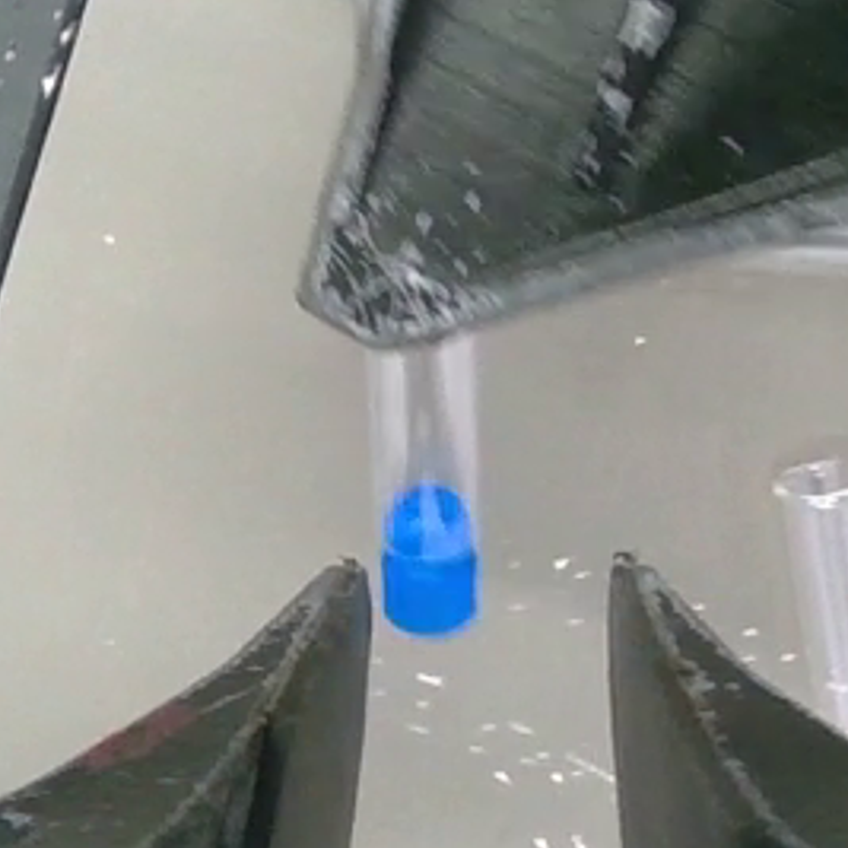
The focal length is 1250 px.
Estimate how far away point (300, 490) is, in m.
0.274
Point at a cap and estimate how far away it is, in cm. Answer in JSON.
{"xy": [427, 551], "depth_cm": 15.4}
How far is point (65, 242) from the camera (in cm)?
25.0
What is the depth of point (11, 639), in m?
0.272
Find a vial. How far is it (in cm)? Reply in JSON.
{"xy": [427, 385], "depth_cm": 27.2}
